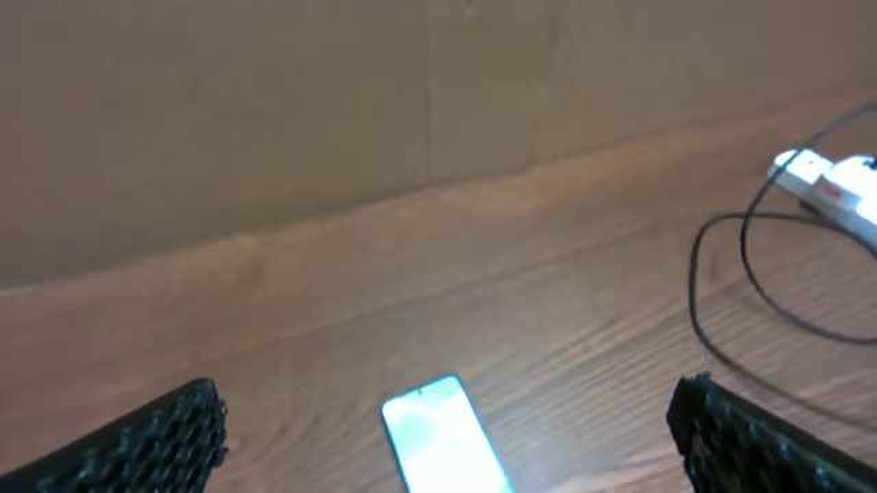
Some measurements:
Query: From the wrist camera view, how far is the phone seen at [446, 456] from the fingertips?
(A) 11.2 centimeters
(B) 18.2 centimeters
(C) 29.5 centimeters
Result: (C) 29.5 centimeters
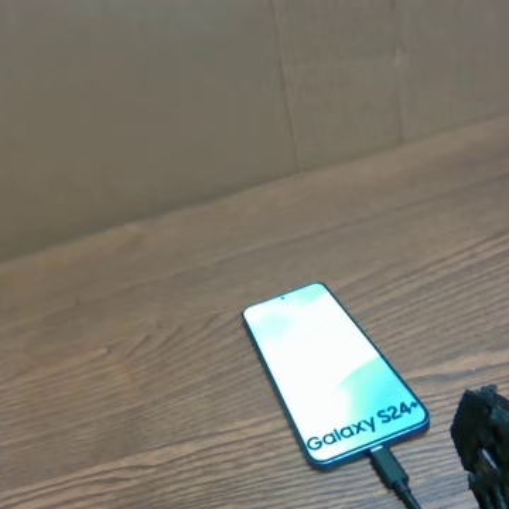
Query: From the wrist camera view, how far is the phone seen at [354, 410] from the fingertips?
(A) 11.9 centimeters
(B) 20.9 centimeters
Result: (B) 20.9 centimeters
